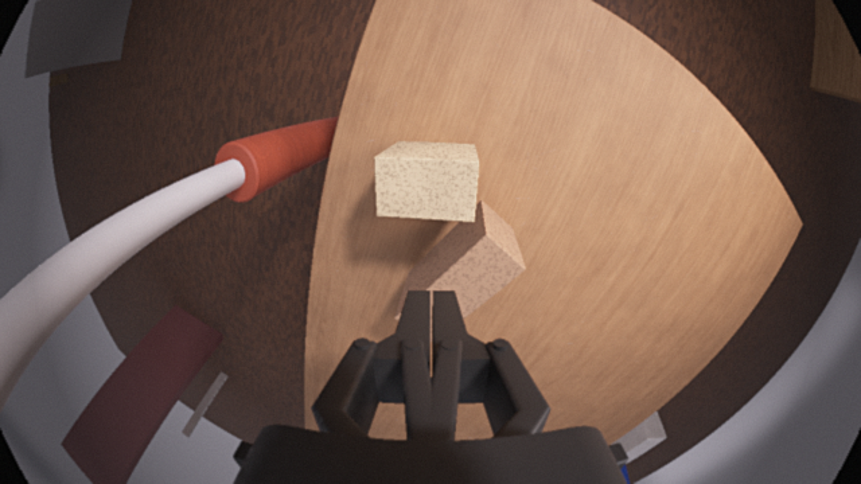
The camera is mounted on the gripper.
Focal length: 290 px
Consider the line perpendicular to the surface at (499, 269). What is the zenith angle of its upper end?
0°
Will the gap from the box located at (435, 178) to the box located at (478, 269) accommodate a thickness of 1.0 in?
no
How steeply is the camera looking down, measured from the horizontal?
62°
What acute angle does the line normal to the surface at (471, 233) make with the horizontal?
0°
